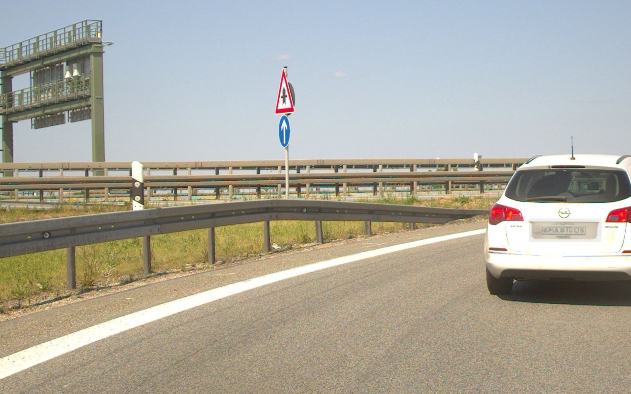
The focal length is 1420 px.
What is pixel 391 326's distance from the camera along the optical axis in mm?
11881

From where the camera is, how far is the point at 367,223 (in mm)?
25900

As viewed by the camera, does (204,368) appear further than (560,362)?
No

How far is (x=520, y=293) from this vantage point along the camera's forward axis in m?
14.7

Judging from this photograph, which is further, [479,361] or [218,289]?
[218,289]

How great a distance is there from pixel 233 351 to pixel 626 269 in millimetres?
4543

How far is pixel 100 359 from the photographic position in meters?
9.61

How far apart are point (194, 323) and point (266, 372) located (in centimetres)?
238

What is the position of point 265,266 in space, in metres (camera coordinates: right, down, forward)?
(-0.59, 0.82, 16.78)

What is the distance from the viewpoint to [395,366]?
32.4 feet

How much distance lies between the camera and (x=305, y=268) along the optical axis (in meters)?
16.6

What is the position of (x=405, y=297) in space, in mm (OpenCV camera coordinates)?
(894, 986, 14066)

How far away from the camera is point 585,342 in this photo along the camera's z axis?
11.1 metres

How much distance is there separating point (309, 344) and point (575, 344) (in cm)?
213

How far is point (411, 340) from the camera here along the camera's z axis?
11.0 m

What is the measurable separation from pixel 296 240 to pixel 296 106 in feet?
36.3

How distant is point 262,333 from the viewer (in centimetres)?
1112

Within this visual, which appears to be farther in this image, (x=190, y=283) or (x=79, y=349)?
(x=190, y=283)

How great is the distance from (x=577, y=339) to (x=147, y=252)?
8.83 m

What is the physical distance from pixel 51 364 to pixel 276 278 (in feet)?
20.3

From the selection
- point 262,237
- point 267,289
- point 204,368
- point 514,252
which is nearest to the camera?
point 204,368

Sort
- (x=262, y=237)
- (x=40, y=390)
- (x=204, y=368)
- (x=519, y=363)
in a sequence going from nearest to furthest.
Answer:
(x=40, y=390) → (x=204, y=368) → (x=519, y=363) → (x=262, y=237)

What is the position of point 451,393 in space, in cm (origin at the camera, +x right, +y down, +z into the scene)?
(83, 120, 873)
